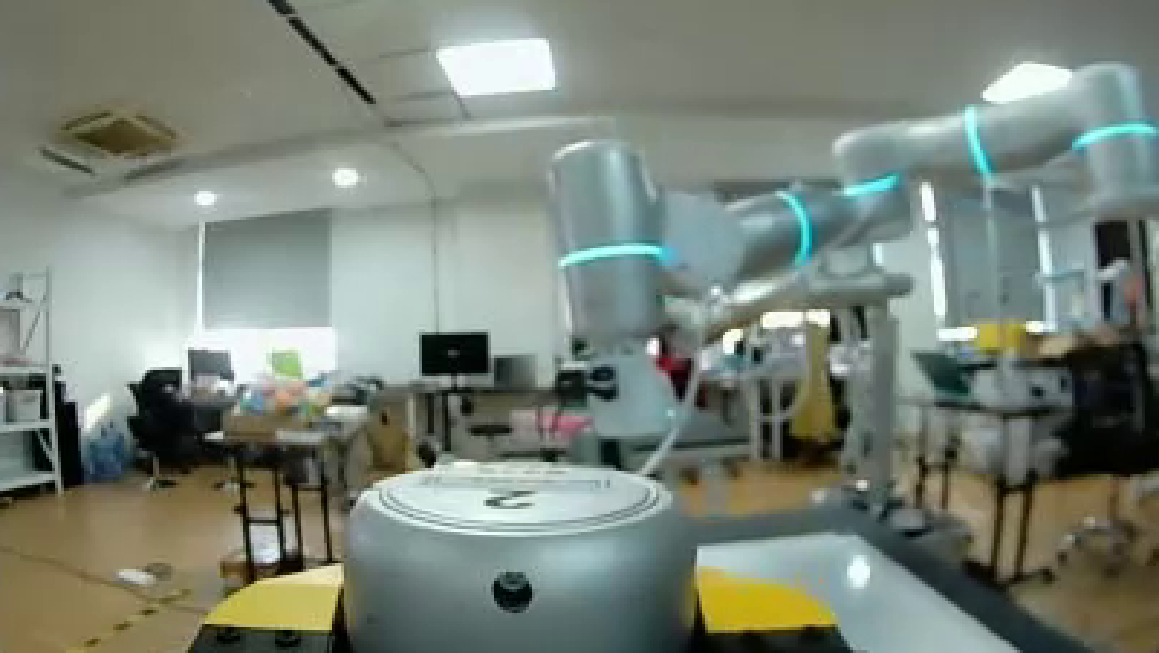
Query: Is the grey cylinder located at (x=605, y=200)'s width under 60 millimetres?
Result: No.
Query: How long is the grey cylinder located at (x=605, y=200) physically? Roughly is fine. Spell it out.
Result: One hundred ninety millimetres.
